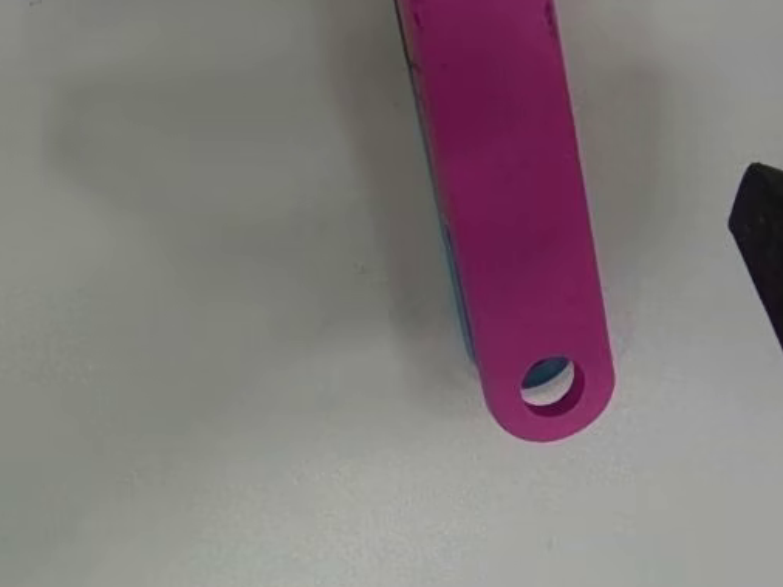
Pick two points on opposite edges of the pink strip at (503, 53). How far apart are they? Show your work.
Actual size ≈ 2.0 cm
Edges: (414, 72), (557, 43)
Size in pixels = √((557 - 414)² + (72 - 43)²) = 146 px
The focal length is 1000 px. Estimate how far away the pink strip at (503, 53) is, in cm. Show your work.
Depth = focal length × actual size / size in pixels = 1000 × 2.0 / 146 = 13.7 cm
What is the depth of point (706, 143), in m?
0.15
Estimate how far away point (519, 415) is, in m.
0.15
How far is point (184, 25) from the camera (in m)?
0.14
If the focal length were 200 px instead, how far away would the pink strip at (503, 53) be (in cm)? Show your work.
Depth = focal length × actual size / size in pixels = 200 × 2.0 / 146 = 2.7 cm
